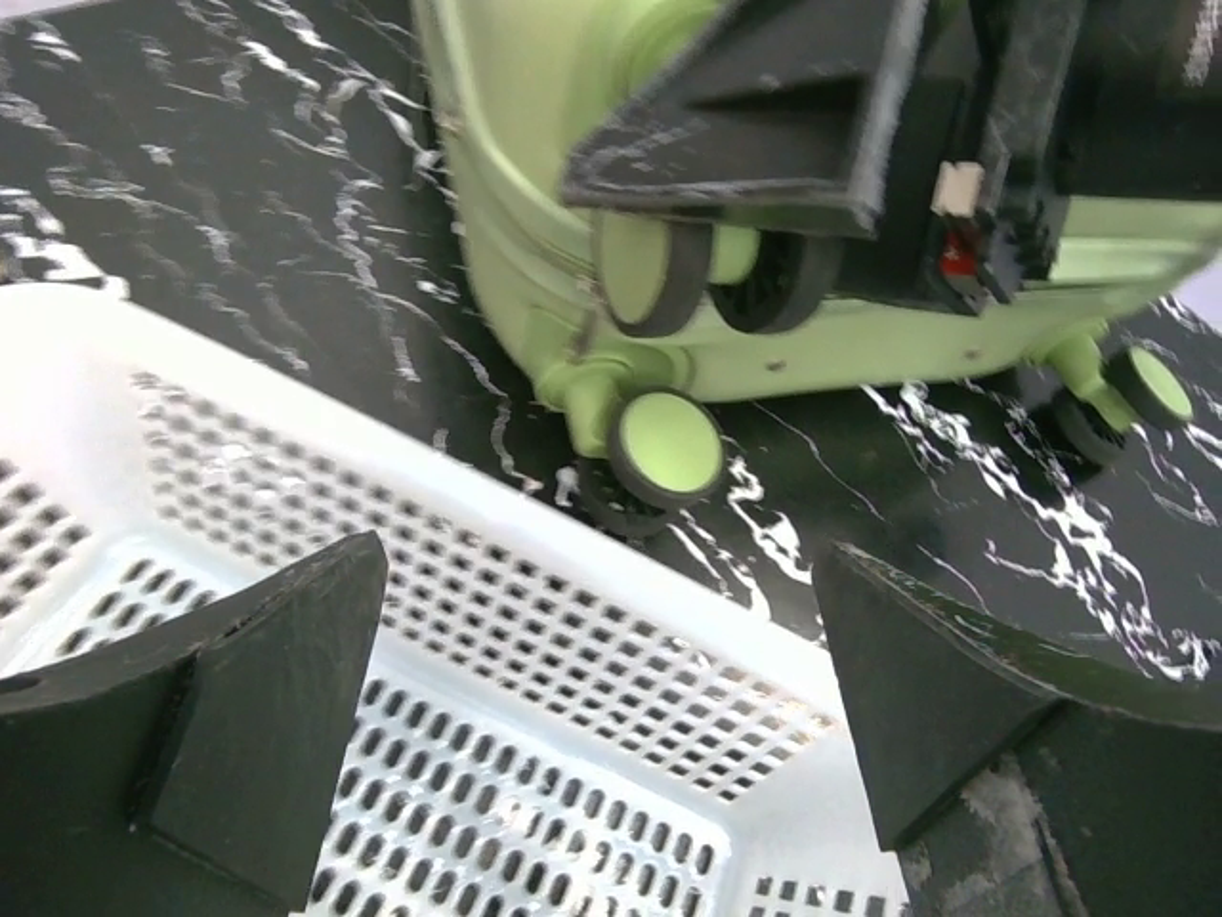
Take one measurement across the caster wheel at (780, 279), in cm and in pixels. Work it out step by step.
Actual size ≈ 2.2 cm
Edge pixels: (758, 257), (813, 313)
Size in pixels = √((813 − 758)² + (313 − 257)²) = 78 px
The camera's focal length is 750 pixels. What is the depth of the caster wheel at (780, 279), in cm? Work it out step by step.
Depth = focal length × actual size / size in pixels = 750 × 2.2 / 78 = 21.2 cm
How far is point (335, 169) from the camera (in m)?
0.42
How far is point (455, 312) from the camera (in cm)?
38.8
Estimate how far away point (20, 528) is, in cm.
25.1
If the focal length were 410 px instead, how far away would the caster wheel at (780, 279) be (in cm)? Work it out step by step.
Depth = focal length × actual size / size in pixels = 410 × 2.2 / 78 = 11.6 cm
